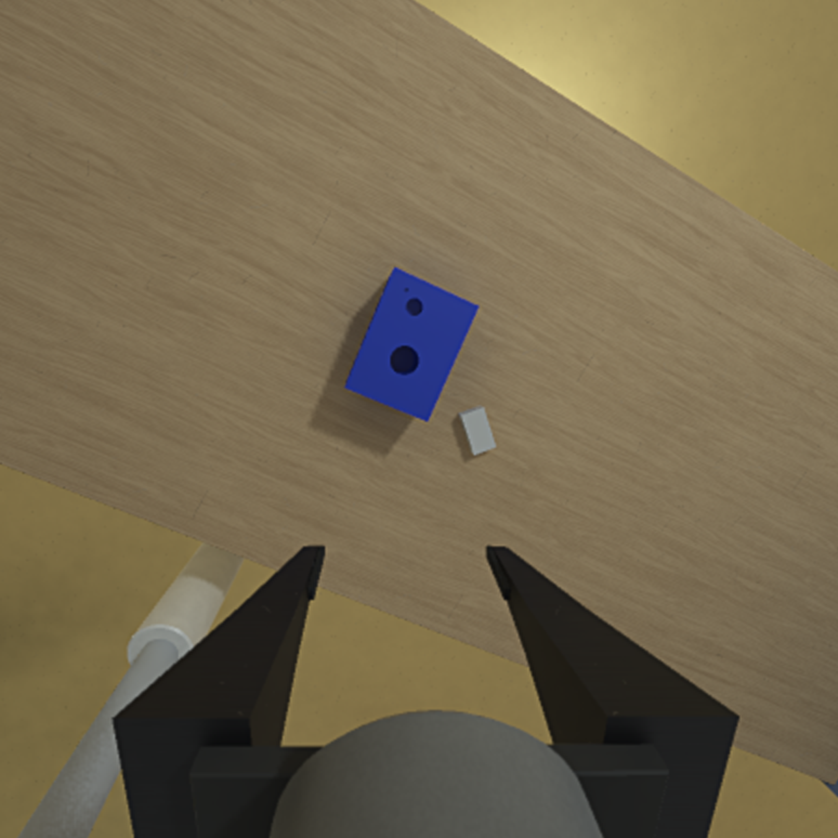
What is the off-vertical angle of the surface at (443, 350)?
90 degrees
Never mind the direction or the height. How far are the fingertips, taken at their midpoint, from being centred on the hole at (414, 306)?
0.13 metres
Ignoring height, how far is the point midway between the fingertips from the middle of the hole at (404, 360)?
0.07 metres
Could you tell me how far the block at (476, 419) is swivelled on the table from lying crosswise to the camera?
71 degrees
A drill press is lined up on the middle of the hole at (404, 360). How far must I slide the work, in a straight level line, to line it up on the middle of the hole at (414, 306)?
0.06 metres
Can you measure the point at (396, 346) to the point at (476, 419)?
0.16 metres
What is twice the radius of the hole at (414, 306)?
0.02 metres
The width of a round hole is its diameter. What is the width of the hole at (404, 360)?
0.03 metres
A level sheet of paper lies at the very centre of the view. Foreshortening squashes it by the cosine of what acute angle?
14 degrees
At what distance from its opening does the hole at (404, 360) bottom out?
0.04 metres
